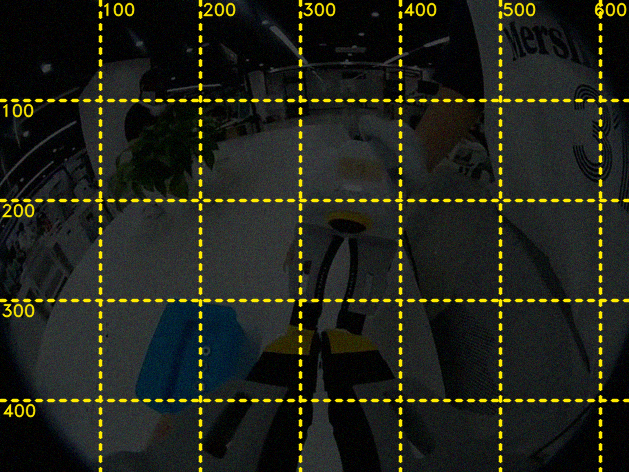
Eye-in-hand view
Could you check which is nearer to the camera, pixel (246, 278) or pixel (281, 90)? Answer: pixel (246, 278)
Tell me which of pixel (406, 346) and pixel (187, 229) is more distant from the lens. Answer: pixel (187, 229)
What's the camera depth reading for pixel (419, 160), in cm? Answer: 10.8
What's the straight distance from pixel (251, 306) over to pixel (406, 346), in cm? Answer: 22.9
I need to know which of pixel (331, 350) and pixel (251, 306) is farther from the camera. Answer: pixel (251, 306)
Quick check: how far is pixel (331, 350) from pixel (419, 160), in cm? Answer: 11.5
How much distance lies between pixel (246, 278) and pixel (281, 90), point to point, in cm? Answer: 656.7
